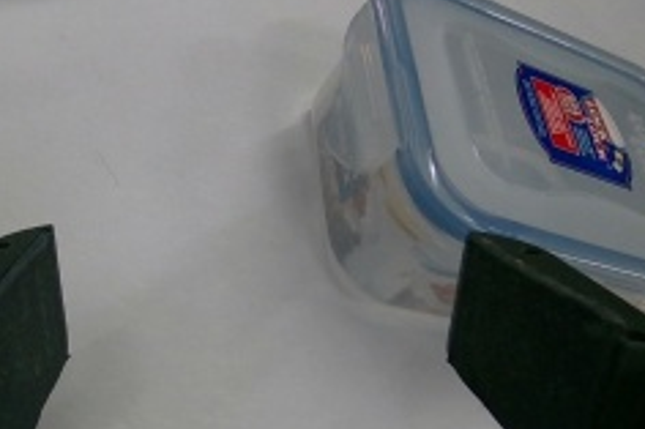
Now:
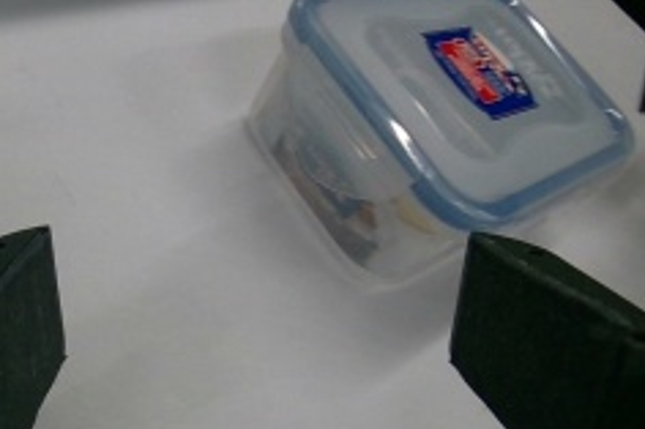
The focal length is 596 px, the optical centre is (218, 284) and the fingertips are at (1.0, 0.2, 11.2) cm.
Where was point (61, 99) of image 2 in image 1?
[104, 73]
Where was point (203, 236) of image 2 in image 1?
[232, 231]
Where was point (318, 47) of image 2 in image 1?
[382, 17]
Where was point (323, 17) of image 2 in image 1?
[405, 1]
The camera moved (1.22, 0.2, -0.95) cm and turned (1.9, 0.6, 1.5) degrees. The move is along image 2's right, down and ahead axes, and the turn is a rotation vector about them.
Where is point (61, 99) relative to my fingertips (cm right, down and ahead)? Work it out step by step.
Match in image 1: (104, 73)
Lens distortion: small
Corrected for the turn = (104, 73) rotated by (-1.9, -0.6, -1.5) degrees = (94, 98)
Parallax in x = 94 - 61 = 33 px
Pixels from centre = 94 - 218 = -124 px
Depth = (focal length * move right - pixels from centre * move ahead) / parallax = (596 * 1.22 - (-124) * (-0.95)) / 33 = (727.12 - 117.8) / 33 = 609.32 / 33 = 18.5 cm
Right of the camera = (x - centre x) * depth / focal length = (61 - 218) * 18.5 / 596 = -4.9 cm
Down from the camera = (y - centre y) * depth / focal length = (99 - 284) * 18.5 / 596 = -5.7 cm
From the fingertips = (right, down, depth) - fingertips = (-4.9, -5.7, 18.5) - (1.0, 0.2, 11.2) = (-5.9, -5.9, 7.3) cm
Would closing now pinch that exact spot? no
